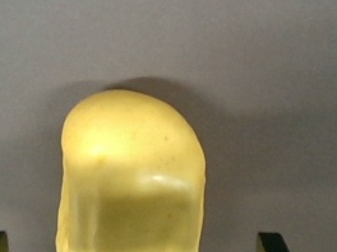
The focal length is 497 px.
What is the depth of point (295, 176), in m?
0.204
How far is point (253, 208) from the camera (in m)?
0.209
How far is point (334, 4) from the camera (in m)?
0.180
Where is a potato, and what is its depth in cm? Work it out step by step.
Location: (130, 206)
Opposite edges: (60, 201), (204, 210)
Apparent size = sqrt((204 - 60)^2 + (210 - 201)^2) = 144 px
Real size: about 5.3 cm
Depth = focal length * real size / apparent size = 497 * 5.3 / 144 = 18.3 cm
